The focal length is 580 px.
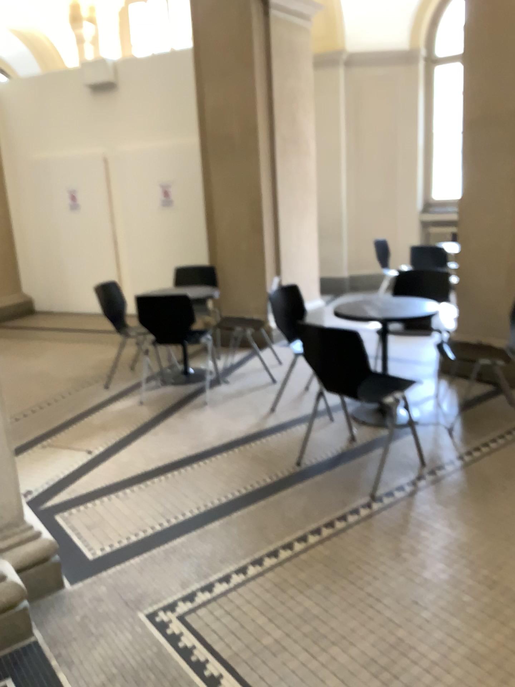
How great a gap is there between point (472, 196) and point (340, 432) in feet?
6.78

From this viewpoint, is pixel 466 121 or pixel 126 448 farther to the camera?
pixel 466 121

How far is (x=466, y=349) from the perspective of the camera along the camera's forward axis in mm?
3393

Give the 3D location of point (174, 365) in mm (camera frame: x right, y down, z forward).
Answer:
(-708, 198, 4883)

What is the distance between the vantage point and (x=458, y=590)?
2121mm

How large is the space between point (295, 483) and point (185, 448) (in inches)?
32.2

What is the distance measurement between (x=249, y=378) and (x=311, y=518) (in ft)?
6.92

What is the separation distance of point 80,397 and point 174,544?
230cm

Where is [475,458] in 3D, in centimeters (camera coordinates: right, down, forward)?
(117, 63, 313)

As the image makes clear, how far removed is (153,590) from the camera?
222 cm

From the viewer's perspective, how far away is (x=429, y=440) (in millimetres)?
3381

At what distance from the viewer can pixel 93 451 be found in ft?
11.5

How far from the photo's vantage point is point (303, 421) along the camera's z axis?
376 centimetres

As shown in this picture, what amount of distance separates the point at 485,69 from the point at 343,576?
357 cm

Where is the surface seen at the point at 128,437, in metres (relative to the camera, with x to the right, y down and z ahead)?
(-0.82, 0.61, 3.68)

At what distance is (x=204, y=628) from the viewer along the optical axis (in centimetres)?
200

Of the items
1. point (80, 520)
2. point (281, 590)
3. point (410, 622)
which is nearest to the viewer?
point (410, 622)

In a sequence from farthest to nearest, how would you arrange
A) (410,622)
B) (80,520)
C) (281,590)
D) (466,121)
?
(466,121)
(80,520)
(281,590)
(410,622)

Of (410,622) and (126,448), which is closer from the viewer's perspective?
(410,622)

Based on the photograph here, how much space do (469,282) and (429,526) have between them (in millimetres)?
2446

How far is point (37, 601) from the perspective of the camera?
7.13 ft

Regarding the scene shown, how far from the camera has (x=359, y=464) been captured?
3141 mm

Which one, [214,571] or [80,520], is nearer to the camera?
[214,571]
